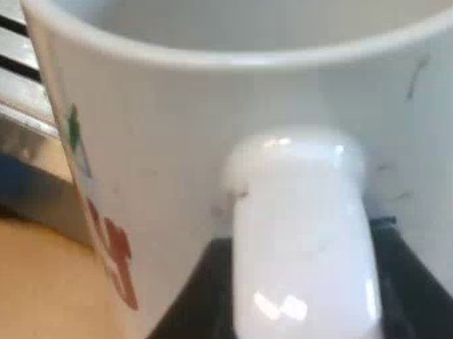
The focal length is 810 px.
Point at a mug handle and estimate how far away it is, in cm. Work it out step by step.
Position in the image: (306, 284)
Opposite edges: (232, 277), (375, 266)
Span in pixels = √((375 - 232)² + (277 - 266)²) = 143 px
Physical span ≈ 1.6 cm
Distance = focal length × physical span / span in pixels = 810 × 1.6 / 143 = 9.1 cm
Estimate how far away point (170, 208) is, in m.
0.120
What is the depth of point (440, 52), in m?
0.109
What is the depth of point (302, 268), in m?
0.090
